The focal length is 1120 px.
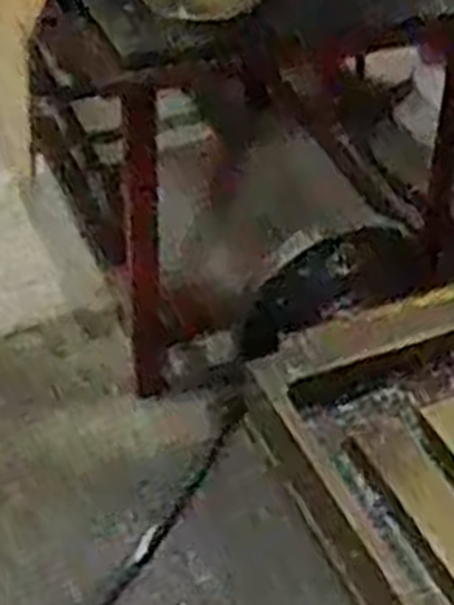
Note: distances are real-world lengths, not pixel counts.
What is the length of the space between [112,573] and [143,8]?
81.8 cm

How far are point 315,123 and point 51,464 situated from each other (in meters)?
1.00

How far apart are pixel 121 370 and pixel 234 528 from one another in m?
0.40

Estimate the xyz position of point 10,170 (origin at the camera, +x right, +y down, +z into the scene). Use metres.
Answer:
(-0.425, -0.260, 2.214)

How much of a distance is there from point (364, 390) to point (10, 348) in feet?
4.30

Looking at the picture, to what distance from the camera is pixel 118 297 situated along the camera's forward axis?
197.3 centimetres

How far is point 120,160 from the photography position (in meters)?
2.14

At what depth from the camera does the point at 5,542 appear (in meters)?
1.69

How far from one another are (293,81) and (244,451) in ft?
2.83

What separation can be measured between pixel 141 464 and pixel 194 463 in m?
0.08

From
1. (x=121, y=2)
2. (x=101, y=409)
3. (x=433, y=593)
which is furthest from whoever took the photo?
(x=101, y=409)

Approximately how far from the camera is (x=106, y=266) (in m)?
2.02

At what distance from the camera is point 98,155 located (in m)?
2.14

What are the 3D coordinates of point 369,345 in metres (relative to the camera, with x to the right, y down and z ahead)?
(0.090, 0.027, 0.708)

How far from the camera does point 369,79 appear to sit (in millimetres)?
2413

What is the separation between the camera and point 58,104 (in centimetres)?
210.1

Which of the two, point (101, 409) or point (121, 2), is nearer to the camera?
point (121, 2)

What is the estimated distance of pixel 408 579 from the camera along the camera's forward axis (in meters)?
0.57

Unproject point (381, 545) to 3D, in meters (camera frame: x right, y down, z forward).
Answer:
(0.079, 0.123, 0.578)

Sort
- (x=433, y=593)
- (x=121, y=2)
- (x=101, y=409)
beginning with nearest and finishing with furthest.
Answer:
(x=433, y=593) < (x=121, y=2) < (x=101, y=409)

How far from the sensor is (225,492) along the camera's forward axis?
1724mm

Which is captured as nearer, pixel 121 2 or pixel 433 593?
pixel 433 593
